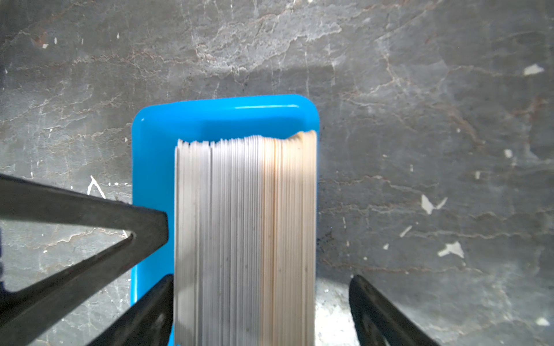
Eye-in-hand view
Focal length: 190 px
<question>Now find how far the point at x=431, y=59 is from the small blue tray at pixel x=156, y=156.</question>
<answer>It's about 6 in.</answer>
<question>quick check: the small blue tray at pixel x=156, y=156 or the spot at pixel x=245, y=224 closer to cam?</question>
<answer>The spot at pixel x=245, y=224 is nearer the lens.</answer>
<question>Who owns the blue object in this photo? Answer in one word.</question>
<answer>Unknown</answer>
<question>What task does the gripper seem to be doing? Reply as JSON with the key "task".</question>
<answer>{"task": "picking up or placing a stack of thin, pale sheets or cards at a blue tray"}</answer>
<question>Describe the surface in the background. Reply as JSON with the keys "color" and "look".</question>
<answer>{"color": "grey", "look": "stone-like, with cracks and pale flecks"}</answer>
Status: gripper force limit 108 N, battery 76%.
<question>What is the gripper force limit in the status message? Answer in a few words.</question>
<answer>108 N</answer>
